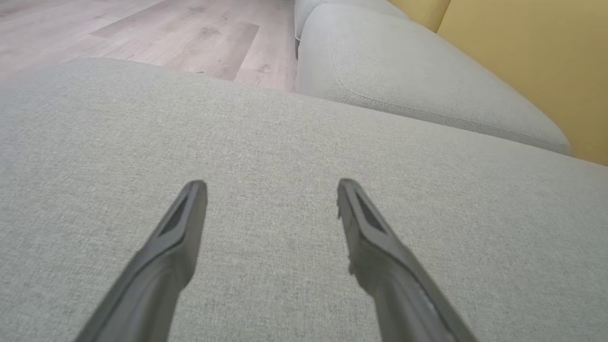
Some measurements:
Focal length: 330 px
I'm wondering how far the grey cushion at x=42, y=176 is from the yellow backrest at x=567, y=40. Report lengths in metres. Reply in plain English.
The distance is about 1.140 m.
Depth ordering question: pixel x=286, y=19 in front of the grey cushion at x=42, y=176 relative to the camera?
no
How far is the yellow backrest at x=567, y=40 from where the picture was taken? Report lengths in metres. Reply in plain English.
Somewhere near 0.878 m.
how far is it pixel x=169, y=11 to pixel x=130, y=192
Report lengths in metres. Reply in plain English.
About 2.233 m.
